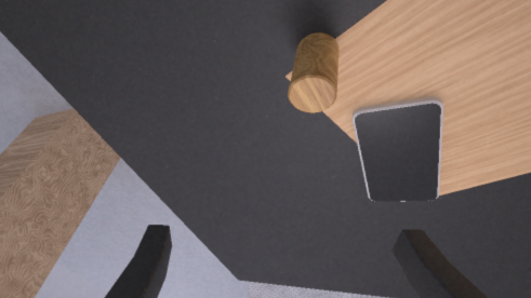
Distance of the cylinder from the gripper fingertips in inches?
Answer: 5.1
Is the phone located at the right of the gripper, in this picture?
Answer: Yes
Align with pixel [470, 153]: left or right?
Answer: right
By how much should the gripper move forward to bring its tips level with the phone in inches?
Answer: 6.8
What's the range from the camera to pixel [237, 112] in inches?
Answer: 13.4
Give me the side offset to pixel [237, 112], measured from the fingertips. Report lengths in inches. Count right as positive.
Answer: -0.6
